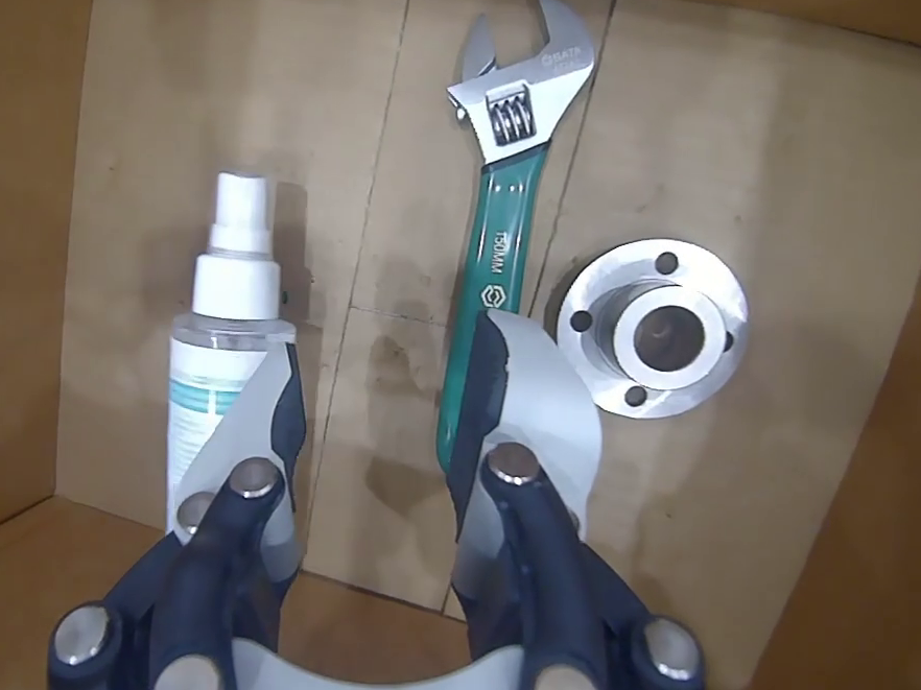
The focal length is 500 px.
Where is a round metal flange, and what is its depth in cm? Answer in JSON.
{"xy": [651, 330], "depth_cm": 14.6}
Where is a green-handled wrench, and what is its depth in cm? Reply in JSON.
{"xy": [516, 104], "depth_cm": 15.1}
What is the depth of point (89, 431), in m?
0.203
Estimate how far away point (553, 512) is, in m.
0.075
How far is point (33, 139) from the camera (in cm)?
16.7
